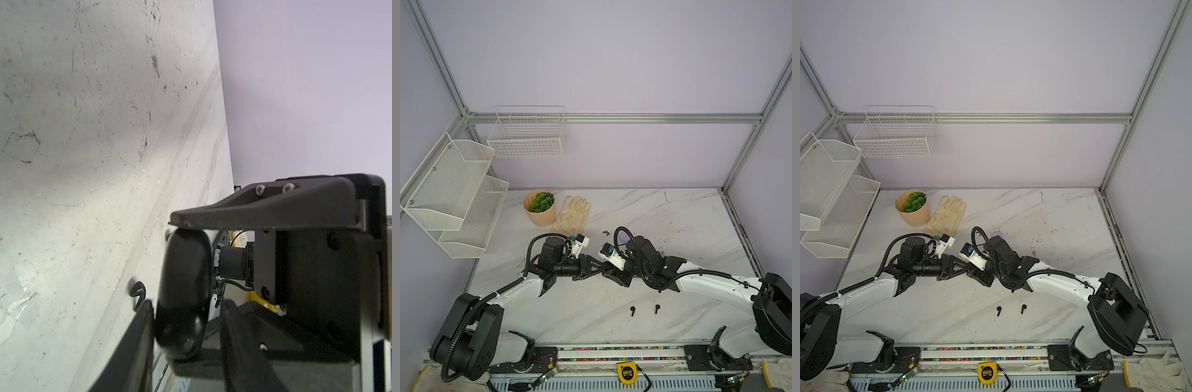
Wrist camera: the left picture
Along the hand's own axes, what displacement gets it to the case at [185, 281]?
0.1 cm left / 1.6 cm up / 0.2 cm forward
